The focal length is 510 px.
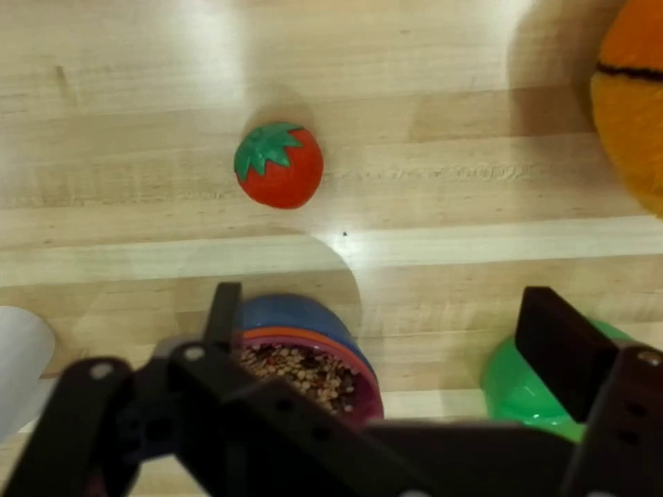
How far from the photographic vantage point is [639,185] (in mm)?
238

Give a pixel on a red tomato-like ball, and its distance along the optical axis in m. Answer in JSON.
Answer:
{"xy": [289, 171], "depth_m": 0.236}

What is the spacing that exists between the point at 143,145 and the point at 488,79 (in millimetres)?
186

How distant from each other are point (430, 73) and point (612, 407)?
0.684 feet

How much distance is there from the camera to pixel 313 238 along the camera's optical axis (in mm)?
305

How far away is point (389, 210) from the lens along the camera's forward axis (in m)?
0.30

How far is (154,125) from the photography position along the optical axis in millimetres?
266

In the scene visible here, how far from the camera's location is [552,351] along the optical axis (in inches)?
5.74

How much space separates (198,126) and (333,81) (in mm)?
76

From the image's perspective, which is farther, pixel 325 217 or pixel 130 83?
pixel 325 217

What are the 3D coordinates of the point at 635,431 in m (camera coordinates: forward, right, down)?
(0.089, 0.051, 0.031)

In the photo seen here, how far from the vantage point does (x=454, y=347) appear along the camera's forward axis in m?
0.35

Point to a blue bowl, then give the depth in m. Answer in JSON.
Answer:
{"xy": [289, 311], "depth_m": 0.295}

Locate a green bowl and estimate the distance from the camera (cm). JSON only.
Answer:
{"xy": [510, 379], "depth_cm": 32.7}

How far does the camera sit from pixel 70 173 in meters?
0.28

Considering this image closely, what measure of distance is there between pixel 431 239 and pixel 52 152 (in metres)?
0.22

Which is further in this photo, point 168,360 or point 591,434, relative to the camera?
point 168,360

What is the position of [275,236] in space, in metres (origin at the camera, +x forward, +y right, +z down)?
(0.302, -0.034, -0.007)

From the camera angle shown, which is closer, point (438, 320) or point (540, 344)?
point (540, 344)

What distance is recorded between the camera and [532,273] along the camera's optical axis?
1.073 feet
